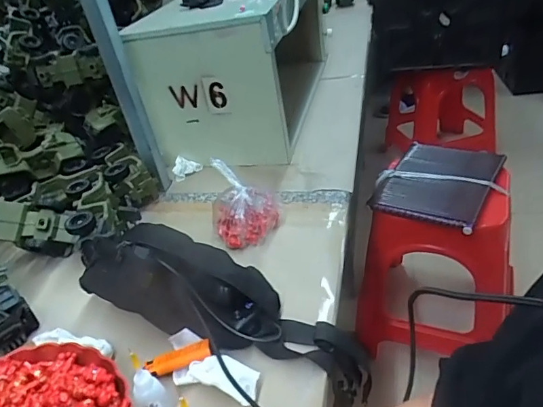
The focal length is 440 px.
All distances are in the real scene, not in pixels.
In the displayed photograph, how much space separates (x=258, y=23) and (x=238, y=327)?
48.2 cm

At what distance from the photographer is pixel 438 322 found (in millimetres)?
1549

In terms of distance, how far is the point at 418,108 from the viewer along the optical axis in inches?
76.89

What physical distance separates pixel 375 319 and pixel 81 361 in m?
0.918

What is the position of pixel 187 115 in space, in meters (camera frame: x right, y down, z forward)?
(-0.166, -0.173, 0.853)

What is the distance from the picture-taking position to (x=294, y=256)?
0.675 m

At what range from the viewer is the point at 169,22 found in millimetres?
961

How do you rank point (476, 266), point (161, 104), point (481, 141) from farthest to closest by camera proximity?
point (481, 141)
point (476, 266)
point (161, 104)

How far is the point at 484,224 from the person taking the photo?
39.55 inches

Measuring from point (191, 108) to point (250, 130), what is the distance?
127 millimetres

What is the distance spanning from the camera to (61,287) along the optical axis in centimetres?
64.2

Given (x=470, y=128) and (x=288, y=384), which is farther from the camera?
(x=470, y=128)

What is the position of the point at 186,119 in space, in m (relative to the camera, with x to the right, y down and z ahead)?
(-0.169, -0.167, 0.863)

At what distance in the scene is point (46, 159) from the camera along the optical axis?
2.634ft

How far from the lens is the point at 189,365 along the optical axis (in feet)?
1.509

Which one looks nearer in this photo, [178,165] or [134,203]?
[134,203]

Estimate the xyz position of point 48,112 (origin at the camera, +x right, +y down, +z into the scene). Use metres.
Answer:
(-0.510, -0.207, 0.966)

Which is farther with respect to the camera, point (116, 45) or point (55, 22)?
point (55, 22)

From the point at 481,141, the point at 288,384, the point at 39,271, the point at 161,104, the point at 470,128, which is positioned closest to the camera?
the point at 288,384

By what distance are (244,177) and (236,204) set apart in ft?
0.761

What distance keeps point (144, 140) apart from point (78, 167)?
0.454 ft

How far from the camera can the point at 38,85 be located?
0.956 m

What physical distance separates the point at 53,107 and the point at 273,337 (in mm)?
790
